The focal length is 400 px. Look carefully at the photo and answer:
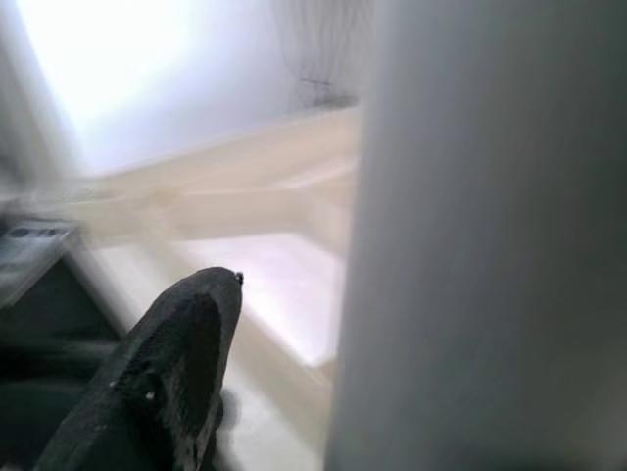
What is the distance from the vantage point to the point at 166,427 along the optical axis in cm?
6.4

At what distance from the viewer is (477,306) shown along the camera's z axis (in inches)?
1.99

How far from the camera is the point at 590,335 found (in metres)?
0.045

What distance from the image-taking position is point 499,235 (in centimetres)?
4.5

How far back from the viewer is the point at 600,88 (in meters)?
0.053

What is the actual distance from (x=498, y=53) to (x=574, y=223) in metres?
0.034

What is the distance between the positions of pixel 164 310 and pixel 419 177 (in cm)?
5.5

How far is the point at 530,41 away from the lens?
0.060 meters

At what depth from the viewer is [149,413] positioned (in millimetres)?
61

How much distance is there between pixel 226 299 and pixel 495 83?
62 mm

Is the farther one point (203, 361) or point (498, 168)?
point (203, 361)

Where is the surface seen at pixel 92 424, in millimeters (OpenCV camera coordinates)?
(-31, 27, 55)

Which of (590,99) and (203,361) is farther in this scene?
(203,361)

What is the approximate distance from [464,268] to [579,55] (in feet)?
0.110

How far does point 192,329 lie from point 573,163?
66 millimetres

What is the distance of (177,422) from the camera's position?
68 millimetres

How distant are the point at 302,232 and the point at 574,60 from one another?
10.84 inches

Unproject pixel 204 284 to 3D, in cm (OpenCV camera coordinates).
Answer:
(-2.4, 1.2, 8.6)

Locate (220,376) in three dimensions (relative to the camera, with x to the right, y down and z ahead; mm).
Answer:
(-21, 32, 88)

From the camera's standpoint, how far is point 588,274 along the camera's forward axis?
0.138 ft
